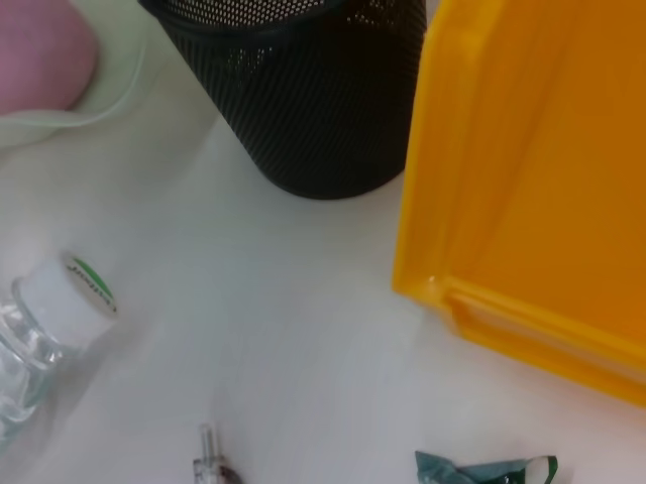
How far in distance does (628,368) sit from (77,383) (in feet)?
0.634

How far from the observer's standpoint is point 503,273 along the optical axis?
21.6cm

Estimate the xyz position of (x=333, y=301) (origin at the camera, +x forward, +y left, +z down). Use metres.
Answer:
(0.229, -0.001, 0.022)

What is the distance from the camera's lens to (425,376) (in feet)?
0.695

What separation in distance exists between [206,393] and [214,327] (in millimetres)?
25

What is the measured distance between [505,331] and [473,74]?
0.265ft

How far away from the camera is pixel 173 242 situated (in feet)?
0.827

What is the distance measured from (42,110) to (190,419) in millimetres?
142

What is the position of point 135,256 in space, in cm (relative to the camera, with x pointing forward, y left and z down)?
(25.3, 8.0, 0.5)

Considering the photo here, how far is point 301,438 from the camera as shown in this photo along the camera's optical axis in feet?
0.700

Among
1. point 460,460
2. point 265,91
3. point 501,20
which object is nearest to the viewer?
point 501,20

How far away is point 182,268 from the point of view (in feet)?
0.810

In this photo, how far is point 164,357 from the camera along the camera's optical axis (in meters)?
0.235

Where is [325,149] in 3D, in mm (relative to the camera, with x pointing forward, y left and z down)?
(207, 1, -32)

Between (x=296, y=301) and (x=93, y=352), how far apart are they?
0.083m

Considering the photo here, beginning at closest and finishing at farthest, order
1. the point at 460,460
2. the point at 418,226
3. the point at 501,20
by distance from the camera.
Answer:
the point at 501,20 → the point at 418,226 → the point at 460,460

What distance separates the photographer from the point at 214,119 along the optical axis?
10.60 inches

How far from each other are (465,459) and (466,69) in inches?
5.21

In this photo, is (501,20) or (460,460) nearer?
(501,20)

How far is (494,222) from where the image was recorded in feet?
0.717

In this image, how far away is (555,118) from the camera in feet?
0.751

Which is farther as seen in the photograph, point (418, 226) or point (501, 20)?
point (418, 226)

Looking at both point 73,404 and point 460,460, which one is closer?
point 460,460
